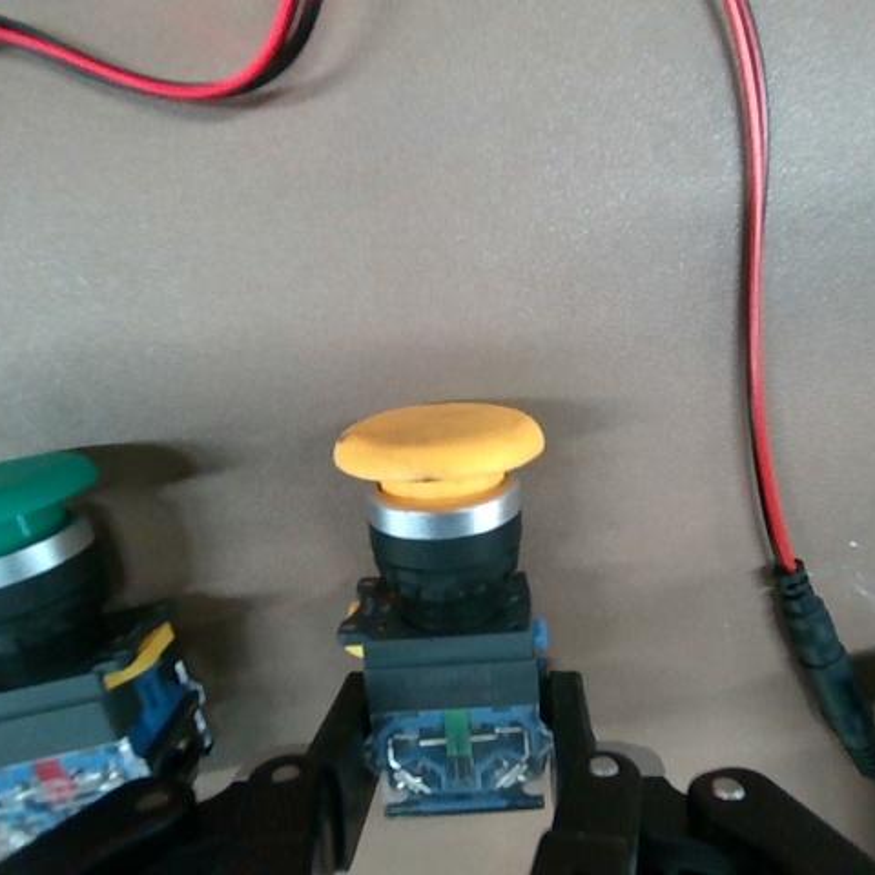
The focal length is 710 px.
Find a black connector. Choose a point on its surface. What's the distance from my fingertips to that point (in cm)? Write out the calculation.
Where the fingertips would meet: pixel (464, 712), depth ≈ 16.4 cm
Black connector: pixel (828, 673), depth ≈ 16.2 cm
Forward = object depth - fingertip depth = 16.2 - 16.4 = -0.2 cm
Right of the fingertips ≈ 8.4 cm
Down from the fingertips ≈ -1.0 cm
Straight-line distance = √(forward² + right² + down²) = √((-0.2)² + 8.4² + (-1.0)²) = 8.5 cm
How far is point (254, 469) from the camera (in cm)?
15.3
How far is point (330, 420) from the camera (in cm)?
15.2
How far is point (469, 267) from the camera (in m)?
0.146
